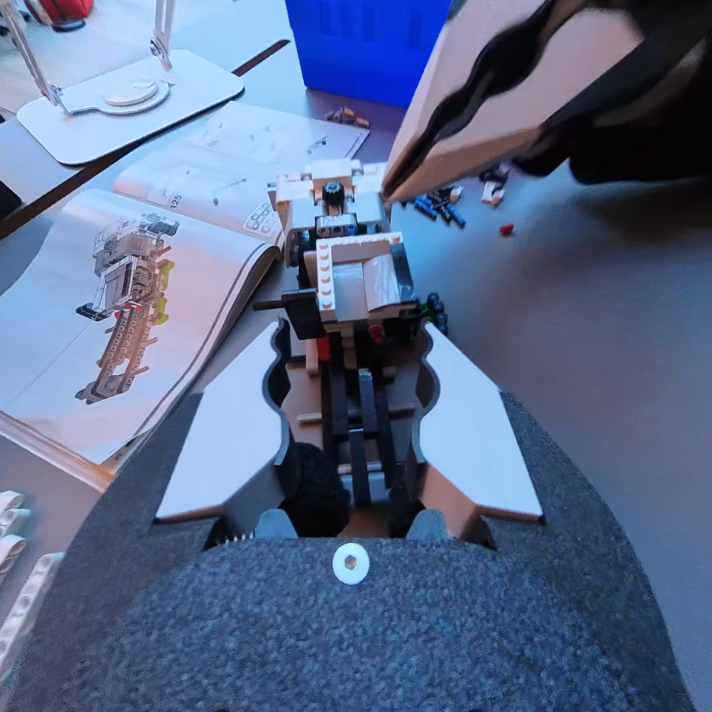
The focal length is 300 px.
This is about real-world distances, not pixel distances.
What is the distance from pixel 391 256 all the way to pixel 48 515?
0.763 ft

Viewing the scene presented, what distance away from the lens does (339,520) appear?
0.14 metres

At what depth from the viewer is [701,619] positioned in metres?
0.14

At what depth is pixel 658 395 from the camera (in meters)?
0.18

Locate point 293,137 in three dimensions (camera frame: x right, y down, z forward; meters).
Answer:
(-0.066, -0.231, 0.315)

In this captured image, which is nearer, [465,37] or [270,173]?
[465,37]

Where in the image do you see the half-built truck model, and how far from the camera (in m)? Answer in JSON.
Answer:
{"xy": [346, 277], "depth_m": 0.159}

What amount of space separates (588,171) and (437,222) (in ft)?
0.41

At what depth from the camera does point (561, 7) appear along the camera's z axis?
0.417 ft

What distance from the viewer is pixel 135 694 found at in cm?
3.8

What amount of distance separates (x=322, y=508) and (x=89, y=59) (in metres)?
3.37

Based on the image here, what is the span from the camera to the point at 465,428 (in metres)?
0.08

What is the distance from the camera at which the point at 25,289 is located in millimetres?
227

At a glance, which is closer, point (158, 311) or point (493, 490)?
point (493, 490)

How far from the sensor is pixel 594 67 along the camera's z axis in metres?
0.12

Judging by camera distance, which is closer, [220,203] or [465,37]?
[465,37]

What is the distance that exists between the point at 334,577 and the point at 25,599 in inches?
7.71

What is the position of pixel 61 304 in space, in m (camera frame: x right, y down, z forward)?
(-0.218, -0.038, 0.221)

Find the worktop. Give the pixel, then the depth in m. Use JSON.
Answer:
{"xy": [577, 346], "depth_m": 0.202}
